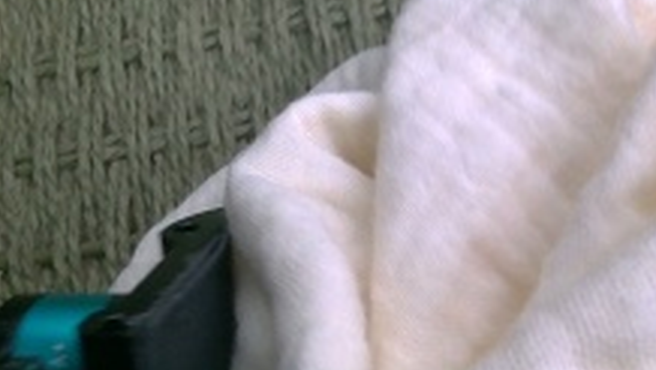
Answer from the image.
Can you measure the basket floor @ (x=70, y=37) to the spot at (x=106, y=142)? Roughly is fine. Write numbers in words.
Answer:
thirty-one millimetres
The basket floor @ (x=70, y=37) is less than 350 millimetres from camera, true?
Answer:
yes
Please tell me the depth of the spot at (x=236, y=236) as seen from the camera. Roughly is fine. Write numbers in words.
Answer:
ninety-four millimetres
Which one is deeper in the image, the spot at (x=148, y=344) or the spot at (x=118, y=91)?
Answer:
the spot at (x=118, y=91)
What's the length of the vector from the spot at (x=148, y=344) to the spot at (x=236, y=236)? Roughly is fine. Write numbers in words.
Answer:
twenty-five millimetres
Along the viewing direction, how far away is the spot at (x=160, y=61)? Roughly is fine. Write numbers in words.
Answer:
one hundred sixty-eight millimetres
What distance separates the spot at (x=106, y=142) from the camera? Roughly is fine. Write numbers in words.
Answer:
one hundred sixty-two millimetres
